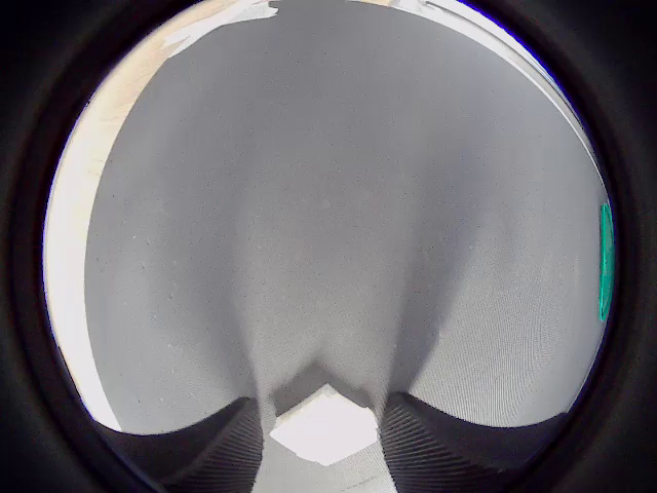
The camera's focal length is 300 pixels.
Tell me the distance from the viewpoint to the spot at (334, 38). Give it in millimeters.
About 77 mm

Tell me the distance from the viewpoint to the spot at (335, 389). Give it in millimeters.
About 76 mm

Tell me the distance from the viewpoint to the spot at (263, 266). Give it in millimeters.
About 78 mm

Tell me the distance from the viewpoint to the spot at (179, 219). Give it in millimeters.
About 80 mm

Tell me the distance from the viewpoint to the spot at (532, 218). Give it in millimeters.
About 73 mm

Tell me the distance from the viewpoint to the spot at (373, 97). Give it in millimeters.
About 76 mm

